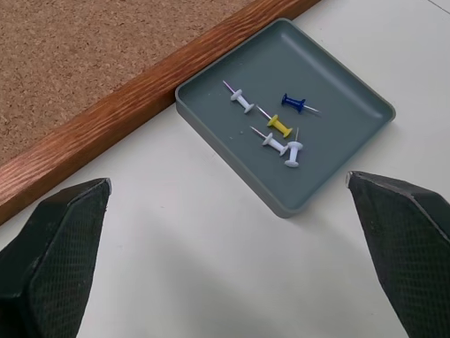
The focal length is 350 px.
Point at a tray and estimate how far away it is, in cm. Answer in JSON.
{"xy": [334, 72], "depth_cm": 20.7}
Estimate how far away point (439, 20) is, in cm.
24.3
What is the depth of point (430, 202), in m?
0.073
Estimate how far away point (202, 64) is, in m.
0.193
